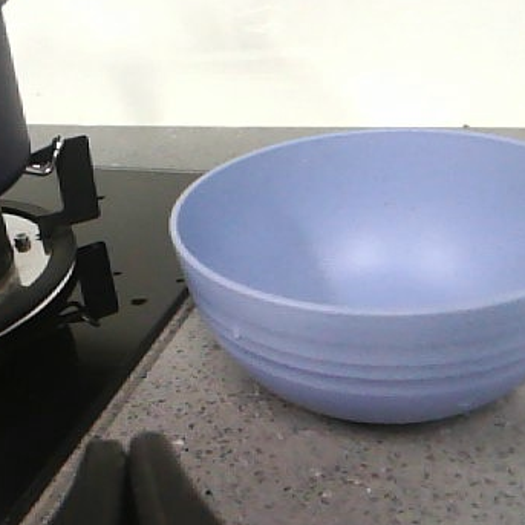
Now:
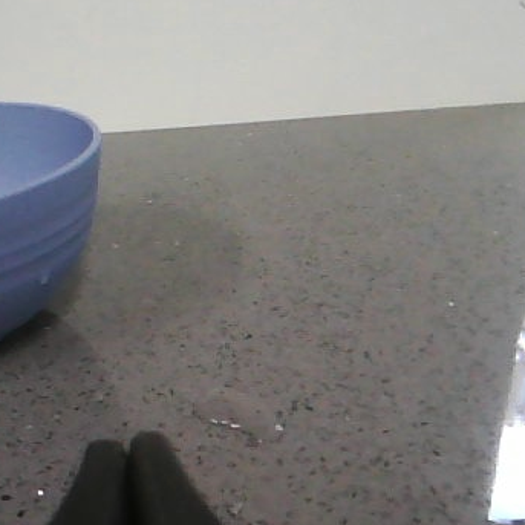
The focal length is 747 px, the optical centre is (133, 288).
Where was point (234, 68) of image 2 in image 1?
out of view
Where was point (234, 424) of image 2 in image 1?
out of view
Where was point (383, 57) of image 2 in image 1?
out of view
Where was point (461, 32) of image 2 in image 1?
out of view
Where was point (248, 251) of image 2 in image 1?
out of view
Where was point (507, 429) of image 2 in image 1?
out of view
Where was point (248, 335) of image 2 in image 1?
out of view
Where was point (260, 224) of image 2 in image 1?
out of view
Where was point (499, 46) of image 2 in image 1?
out of view
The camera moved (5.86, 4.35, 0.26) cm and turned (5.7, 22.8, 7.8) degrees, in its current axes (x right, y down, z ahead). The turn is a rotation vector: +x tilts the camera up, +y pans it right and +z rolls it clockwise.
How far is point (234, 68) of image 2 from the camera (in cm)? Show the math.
In image 1: out of view, so can't triangulate
Estimated depth ≈ 53.2 cm
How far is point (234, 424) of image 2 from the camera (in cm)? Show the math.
In image 1: out of view, so can't triangulate
Estimated depth ≈ 23.9 cm
